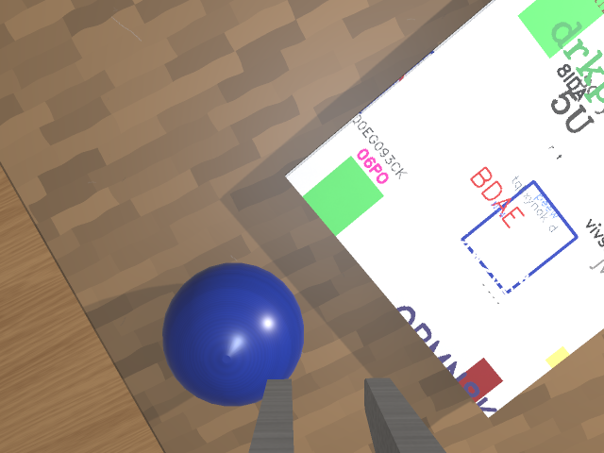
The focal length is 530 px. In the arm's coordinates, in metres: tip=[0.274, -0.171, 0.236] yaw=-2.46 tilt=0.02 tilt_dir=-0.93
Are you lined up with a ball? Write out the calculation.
Ball: pixel (232, 333)
Going straight down, the gripper lands at: (305, 266)
Offset right in the image ≈ -0.033 m
Offset up in the image ≈ -0.015 m
Image right, in the arm's axes = (cos(yaw), sin(yaw)) = (cos(-2.46), sin(-2.46)) = (-0.777, -0.630)
Image up, in the arm's axes = (-sin(yaw), cos(yaw)) = (0.630, -0.777)
Move = offset right × image right + offset up × image up = -0.033 × (-0.777, -0.630) + (-0.015) × (0.630, -0.777) = (0.016, 0.032) m
Target = tip + move = (0.274, -0.171) + (0.016, 0.032) = (0.290, -0.139) m
Distance to move = √(0.016² + 0.032²) = 0.036 m
Lined up (within 0.02 m)? 0.036 ≥ 0.02, so no
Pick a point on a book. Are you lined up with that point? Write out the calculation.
Book: pixel (520, 182)
Going straight down, the gripper lands at: (305, 266)
Offset right in the image ≈ 0.106 m
Offset up in the image ≈ 0.044 m
Image right, in the arm's axes = (cos(yaw), sin(yaw)) = (cos(-2.46), sin(-2.46)) = (-0.777, -0.630)
Image up, in the arm's axes = (-sin(yaw), cos(yaw)) = (0.630, -0.777)
Move = offset right × image right + offset up × image up = 0.106 × (-0.777, -0.630) + 0.044 × (0.630, -0.777) = (-0.055, -0.101) m
Target = tip + move = (0.274, -0.171) + (-0.055, -0.101) = (0.219, -0.272) m
Distance to move = √((-0.055)² + (-0.101)²) = 0.115 m
Lined up (within 0.02 m)? 0.115 ≥ 0.02, so no
